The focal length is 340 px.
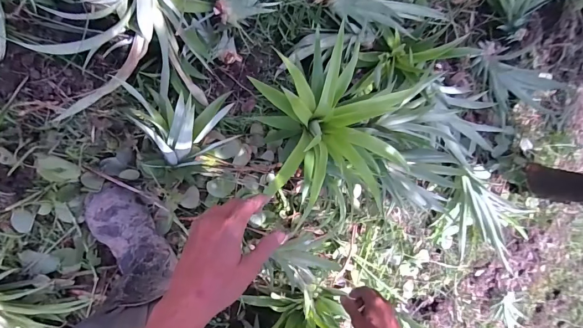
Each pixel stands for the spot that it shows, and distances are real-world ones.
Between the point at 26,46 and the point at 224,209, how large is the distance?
0.409 m

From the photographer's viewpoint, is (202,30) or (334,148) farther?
(334,148)

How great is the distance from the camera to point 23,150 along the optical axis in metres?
0.548

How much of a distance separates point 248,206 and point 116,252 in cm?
43.6

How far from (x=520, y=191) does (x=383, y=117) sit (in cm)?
77.1

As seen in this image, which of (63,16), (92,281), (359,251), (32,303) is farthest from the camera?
(359,251)

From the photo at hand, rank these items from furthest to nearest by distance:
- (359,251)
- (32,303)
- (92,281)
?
(359,251), (92,281), (32,303)

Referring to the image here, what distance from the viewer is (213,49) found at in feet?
2.104

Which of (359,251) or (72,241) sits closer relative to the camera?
(72,241)

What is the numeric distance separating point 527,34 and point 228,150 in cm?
111.0

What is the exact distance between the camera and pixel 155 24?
551 millimetres

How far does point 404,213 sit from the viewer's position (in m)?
1.121

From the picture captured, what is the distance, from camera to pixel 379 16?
75.9 centimetres

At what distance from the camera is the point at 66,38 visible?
54.7cm

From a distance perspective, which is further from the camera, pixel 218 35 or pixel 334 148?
pixel 334 148

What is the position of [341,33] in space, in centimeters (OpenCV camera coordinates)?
(9.5, -24.8, 65.4)

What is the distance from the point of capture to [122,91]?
1.951ft

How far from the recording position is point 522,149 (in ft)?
3.960

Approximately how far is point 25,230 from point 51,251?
0.064 meters

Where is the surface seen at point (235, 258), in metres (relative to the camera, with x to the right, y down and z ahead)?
(-0.059, 0.100, 0.363)

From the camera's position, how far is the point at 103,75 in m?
0.584

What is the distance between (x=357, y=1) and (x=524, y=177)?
92.1 cm

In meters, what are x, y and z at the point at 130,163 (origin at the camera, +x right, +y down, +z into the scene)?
(-0.318, -0.002, 0.679)
